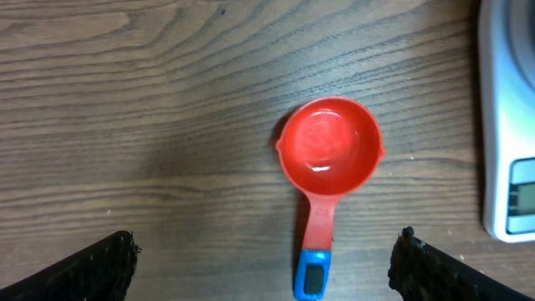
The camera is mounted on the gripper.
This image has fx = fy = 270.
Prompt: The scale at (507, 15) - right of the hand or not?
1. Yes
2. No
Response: 1

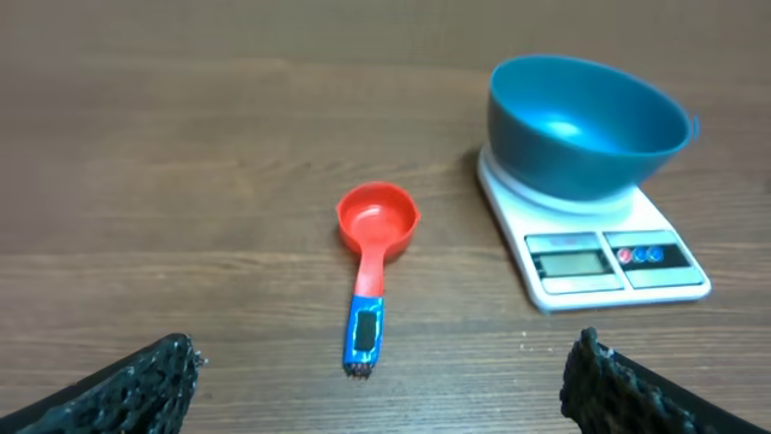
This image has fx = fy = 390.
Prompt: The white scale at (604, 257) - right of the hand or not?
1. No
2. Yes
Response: 2

